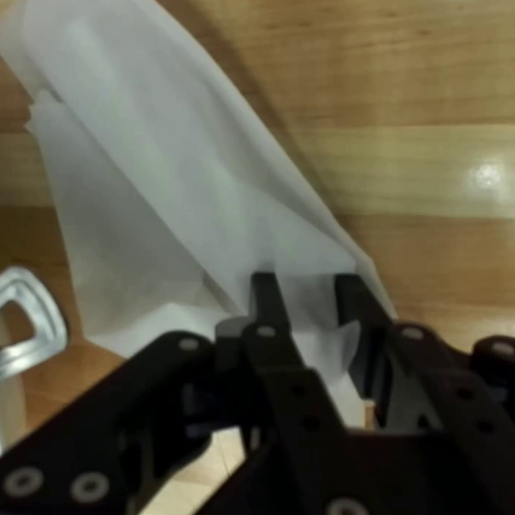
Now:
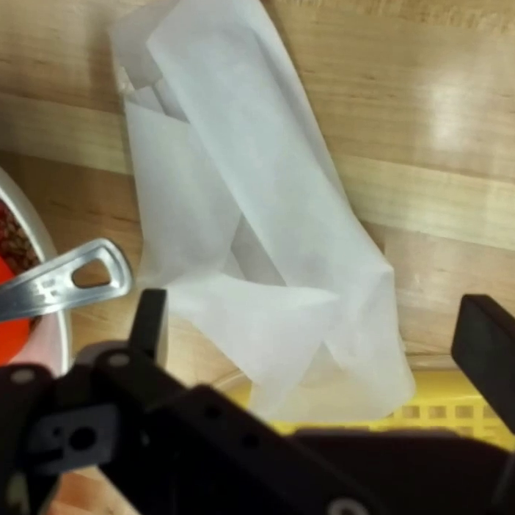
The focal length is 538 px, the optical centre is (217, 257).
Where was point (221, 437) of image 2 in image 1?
on the gripper
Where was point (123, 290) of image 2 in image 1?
[58, 343]
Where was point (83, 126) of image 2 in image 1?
[36, 156]
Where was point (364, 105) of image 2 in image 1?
[388, 53]
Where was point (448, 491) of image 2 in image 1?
on the gripper
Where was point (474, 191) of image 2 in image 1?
out of view
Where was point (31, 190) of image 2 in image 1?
out of view
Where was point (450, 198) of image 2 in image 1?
out of view
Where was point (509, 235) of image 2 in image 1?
out of view
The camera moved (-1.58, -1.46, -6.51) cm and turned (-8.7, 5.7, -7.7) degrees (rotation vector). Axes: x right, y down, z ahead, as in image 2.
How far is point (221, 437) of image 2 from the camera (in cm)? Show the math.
In image 1: it moves with the camera, so can't triangulate
Estimated depth ≈ 8.5 cm
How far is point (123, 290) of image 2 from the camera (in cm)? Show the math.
In image 1: (58, 343)
Lens distortion: small
Corrected for the turn = (58, 343) rotated by (8.7, -5.7, 7.7) degrees = (-5, 236)
Disparity in x = -5 − 123 = -128 px
Pixels from centre = -5 − 217 = -222 px
Depth = (focal length × move right − pixels from centre × move ahead) ÷ disparity = (538 × (-1.58) − (-222) × (-6.51)) ÷ (-128) = (-850.04 − 1445.22) ÷ (-128) = -2295.26 ÷ (-128) = 17.9 cm
